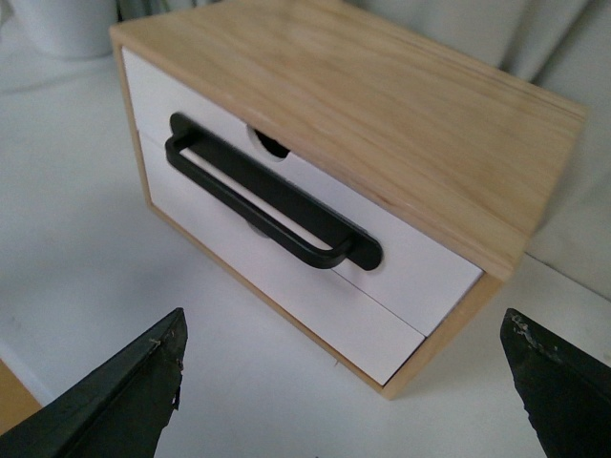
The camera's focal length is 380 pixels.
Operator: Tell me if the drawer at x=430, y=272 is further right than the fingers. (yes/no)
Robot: Yes.
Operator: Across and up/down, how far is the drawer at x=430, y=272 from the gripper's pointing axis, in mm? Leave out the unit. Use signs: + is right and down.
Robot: 69, 69
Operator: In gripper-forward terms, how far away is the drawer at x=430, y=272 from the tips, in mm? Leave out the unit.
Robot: 116
